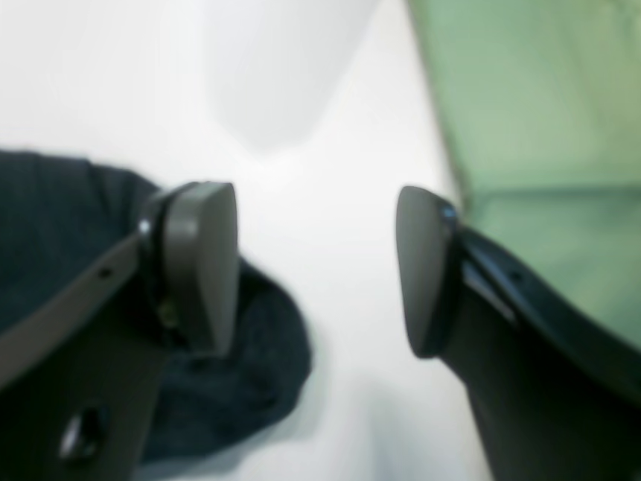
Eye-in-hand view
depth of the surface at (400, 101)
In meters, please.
Maybe 0.283 meters.

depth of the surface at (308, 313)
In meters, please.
Maybe 0.207 meters.

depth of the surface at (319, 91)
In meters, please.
Maybe 0.257 meters.

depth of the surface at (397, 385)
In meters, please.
Maybe 0.214 meters.

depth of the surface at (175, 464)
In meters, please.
Maybe 0.163 meters.

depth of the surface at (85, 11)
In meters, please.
Maybe 0.213 meters.

